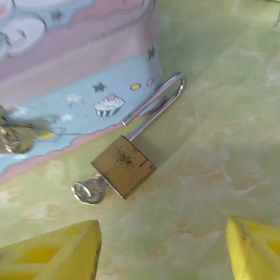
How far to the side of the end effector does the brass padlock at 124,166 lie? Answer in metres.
My estimate is 0.022 metres left.

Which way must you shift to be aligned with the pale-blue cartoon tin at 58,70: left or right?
Left, that's it.

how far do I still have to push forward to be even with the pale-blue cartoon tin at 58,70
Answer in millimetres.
22 millimetres more.

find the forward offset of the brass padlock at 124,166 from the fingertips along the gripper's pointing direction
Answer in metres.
Around 0.044 metres to go.

